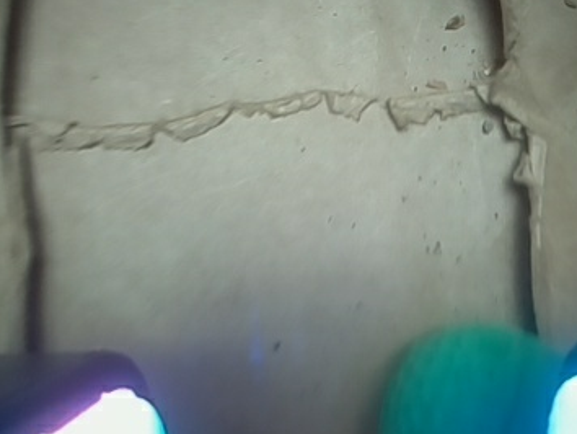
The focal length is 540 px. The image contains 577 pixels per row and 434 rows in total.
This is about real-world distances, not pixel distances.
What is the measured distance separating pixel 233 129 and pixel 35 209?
4.1cm

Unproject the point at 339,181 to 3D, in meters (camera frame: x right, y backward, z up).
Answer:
(0.010, -0.111, 0.007)

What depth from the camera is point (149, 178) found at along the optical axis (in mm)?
108

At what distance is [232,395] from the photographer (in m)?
0.107

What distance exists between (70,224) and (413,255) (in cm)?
6.8

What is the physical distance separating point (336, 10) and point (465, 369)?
7.7 cm

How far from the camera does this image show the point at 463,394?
0.322 ft

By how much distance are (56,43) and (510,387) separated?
0.360 feet

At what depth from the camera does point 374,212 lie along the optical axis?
4.36 inches

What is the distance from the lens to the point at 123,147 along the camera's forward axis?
0.354 feet

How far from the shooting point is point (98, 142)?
10.8 cm

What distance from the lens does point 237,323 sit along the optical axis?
0.108 metres

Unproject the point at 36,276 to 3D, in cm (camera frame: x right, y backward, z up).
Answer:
(-4.8, -10.6, -1.1)

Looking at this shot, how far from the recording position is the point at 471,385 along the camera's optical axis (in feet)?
0.321

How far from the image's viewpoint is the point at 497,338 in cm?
10.0

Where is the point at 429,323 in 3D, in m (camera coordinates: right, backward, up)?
(0.029, -0.110, -0.022)

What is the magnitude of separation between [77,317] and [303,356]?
1.74 inches

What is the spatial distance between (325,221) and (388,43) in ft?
0.132
